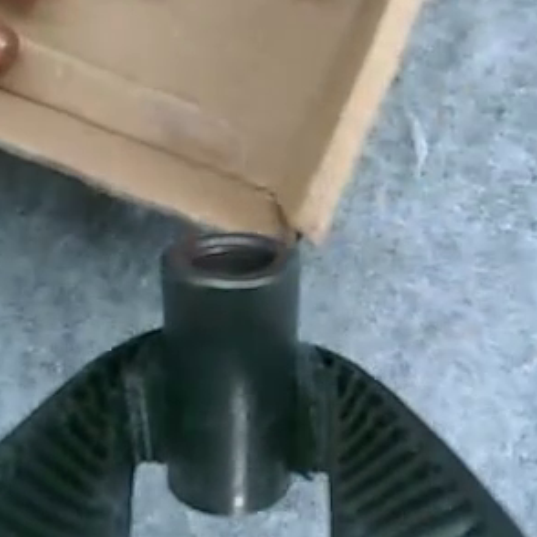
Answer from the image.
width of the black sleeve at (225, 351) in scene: 1.8 cm
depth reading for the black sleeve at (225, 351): 10.5 cm
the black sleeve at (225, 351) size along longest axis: 3.9 cm
